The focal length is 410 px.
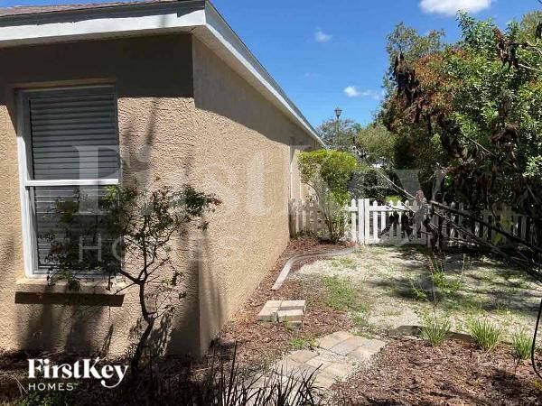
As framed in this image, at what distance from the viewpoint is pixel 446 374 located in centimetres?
351

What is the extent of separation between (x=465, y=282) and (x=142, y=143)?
5.50m

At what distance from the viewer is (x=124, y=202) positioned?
333 centimetres

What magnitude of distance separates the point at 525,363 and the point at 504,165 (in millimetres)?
2360

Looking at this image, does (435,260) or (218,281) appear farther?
(435,260)

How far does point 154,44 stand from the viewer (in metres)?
3.80

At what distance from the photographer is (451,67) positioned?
750 centimetres

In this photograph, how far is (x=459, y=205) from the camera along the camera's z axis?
901 centimetres

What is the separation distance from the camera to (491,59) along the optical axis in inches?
267

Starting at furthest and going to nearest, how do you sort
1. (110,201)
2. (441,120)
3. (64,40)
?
(64,40) → (110,201) → (441,120)

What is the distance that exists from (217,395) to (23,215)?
9.98ft

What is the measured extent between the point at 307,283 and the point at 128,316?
124 inches

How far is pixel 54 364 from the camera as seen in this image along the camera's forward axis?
13.0ft

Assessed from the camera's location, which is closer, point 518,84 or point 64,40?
point 64,40

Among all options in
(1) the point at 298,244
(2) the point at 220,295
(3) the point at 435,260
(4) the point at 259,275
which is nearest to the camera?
(2) the point at 220,295

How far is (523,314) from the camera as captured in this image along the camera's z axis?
16.7 feet

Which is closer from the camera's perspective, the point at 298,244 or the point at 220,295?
the point at 220,295

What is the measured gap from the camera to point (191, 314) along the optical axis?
394 cm

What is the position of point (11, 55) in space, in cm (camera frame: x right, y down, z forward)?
(-257, -146, 407)

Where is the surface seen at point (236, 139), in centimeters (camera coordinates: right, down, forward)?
(-45, -82, 532)

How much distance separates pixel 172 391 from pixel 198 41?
303cm

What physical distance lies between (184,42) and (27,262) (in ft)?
9.08

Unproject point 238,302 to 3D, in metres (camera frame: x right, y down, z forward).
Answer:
(-0.41, 1.29, 5.32)
